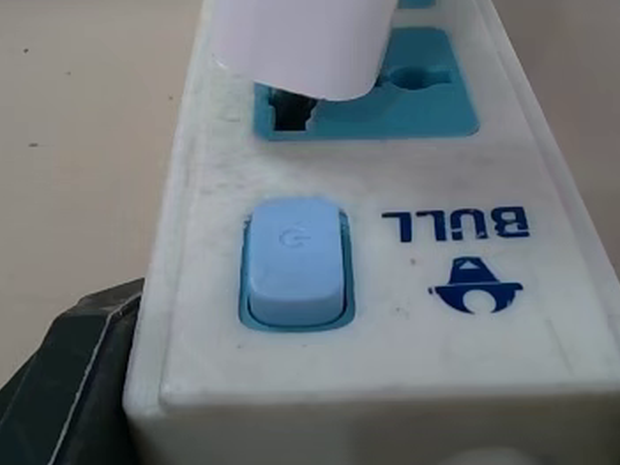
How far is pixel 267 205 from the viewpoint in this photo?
82mm

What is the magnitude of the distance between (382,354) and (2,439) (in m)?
0.04

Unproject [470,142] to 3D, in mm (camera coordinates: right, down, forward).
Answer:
(22, -12, 94)

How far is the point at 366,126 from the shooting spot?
0.318 ft

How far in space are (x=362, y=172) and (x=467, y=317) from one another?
1.00 inches

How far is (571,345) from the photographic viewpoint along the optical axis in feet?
0.23

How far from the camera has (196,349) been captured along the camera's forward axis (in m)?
0.07

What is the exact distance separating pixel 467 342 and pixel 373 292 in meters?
0.01

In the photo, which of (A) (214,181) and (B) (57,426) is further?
(A) (214,181)

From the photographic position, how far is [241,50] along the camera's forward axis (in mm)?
88

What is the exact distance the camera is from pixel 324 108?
100 millimetres

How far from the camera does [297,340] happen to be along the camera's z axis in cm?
7.2

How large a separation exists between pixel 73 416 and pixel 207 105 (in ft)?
0.17

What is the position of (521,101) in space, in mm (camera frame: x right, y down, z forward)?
(31, -19, 102)

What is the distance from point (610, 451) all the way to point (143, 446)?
0.05 metres

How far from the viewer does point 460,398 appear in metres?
0.07

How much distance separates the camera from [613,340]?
0.07 m

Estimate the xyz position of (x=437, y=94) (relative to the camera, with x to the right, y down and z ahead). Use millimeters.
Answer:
(19, -20, 103)
